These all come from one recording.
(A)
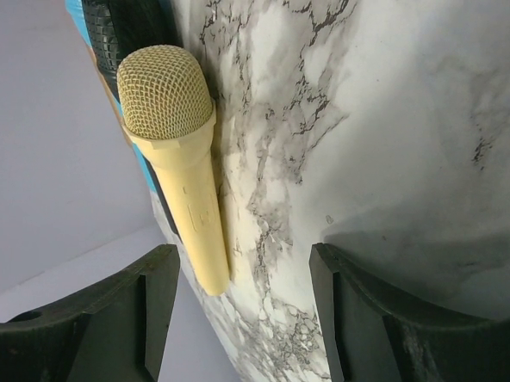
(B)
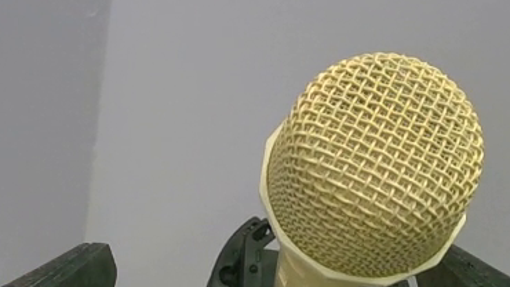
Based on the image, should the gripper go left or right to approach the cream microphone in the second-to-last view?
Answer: left
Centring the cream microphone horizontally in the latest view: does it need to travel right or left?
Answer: left
